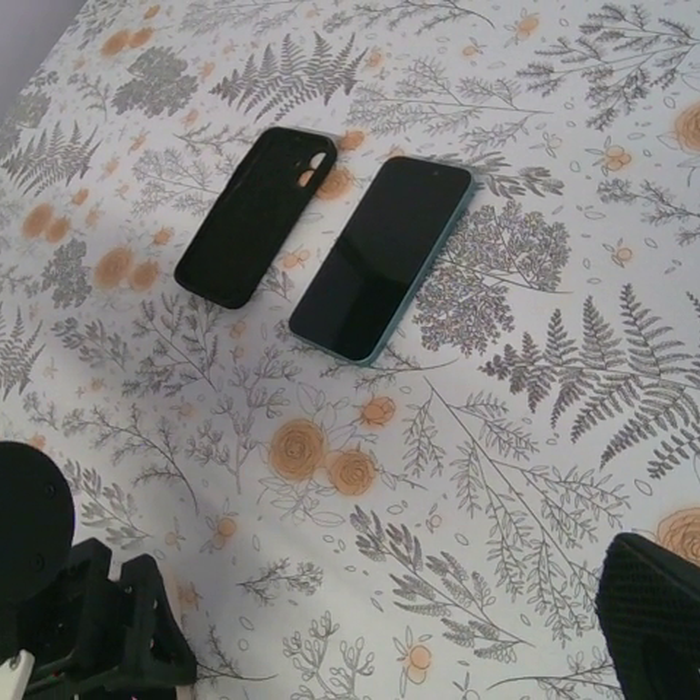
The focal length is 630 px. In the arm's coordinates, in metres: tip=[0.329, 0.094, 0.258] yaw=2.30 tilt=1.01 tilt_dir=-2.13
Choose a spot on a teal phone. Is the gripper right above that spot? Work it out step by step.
Teal phone: at (401, 222)
Where the gripper would land: (520, 662)
Gap right in the image: about -0.030 m
Gap up in the image: about 0.260 m
Image right, in the arm's axes = (cos(yaw), sin(yaw)) = (cos(2.30), sin(2.30)) = (-0.666, 0.746)
Image up, in the arm's axes = (-sin(yaw), cos(yaw)) = (-0.746, -0.666)
Move = gap right * image right + gap up * image up = -0.030 * (-0.666, 0.746) + 0.260 * (-0.746, -0.666) = (-0.174, -0.196) m
New position = tip + move = (0.329, 0.094) + (-0.174, -0.196) = (0.155, -0.102) m
Distance to move = sqrt((-0.174)^2 + (-0.196)^2) = 0.262 m
Lined up (within 0.02 m)? 0.262 >= 0.02, so no
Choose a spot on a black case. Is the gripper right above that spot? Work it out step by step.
Black case: at (260, 203)
Where the gripper would land: (520, 662)
Gap right in the image: about -0.139 m
Gap up in the image: about 0.322 m
Image right, in the arm's axes = (cos(yaw), sin(yaw)) = (cos(2.30), sin(2.30)) = (-0.666, 0.746)
Image up, in the arm's axes = (-sin(yaw), cos(yaw)) = (-0.746, -0.666)
Move = gap right * image right + gap up * image up = -0.139 * (-0.666, 0.746) + 0.322 * (-0.746, -0.666) = (-0.148, -0.318) m
New position = tip + move = (0.329, 0.094) + (-0.148, -0.318) = (0.181, -0.224) m
Distance to move = sqrt((-0.148)^2 + (-0.318)^2) = 0.351 m
Lined up (within 0.02 m)? 0.351 >= 0.02, so no
